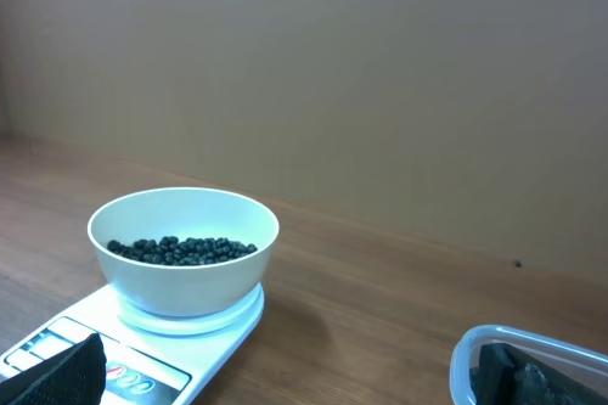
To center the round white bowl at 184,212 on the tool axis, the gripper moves 12.7 centimetres left and 10.4 centimetres down.
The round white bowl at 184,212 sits 36.4 centimetres from the gripper's fingertips.
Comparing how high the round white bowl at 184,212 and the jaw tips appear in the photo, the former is higher.
